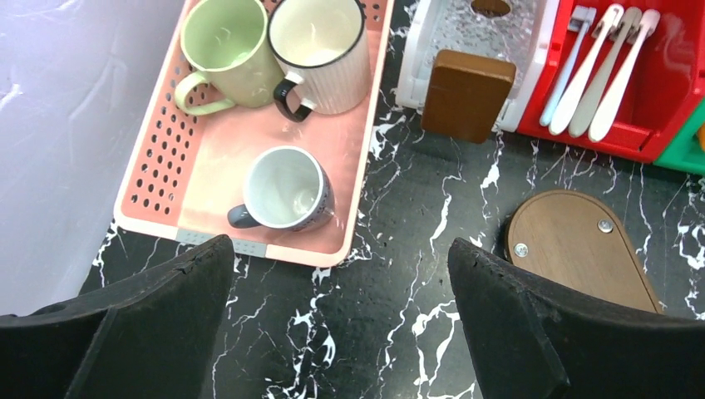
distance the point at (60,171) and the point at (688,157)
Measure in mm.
about 568 millimetres
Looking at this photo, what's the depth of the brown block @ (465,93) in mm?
about 278 millimetres
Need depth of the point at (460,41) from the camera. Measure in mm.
about 303 millimetres
